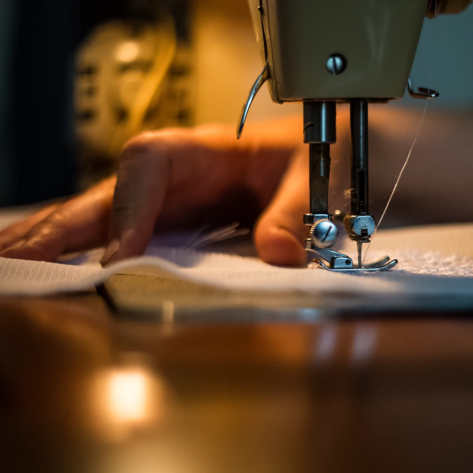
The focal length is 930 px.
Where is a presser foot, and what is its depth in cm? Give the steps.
Location: (346, 261)
Endpoints: (305, 249), (393, 267)
Size in pixels = √((393 - 305)² + (267 - 249)²) = 90 px
Real size ≈ 3.2 cm
Distance = focal length × real size / size in pixels = 930 × 3.2 / 90 = 33.1 cm
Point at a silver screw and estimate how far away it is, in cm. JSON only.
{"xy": [324, 233], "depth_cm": 31.7}
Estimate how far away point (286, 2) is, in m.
0.31
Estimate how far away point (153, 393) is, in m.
0.23
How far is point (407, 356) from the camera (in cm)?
25.5
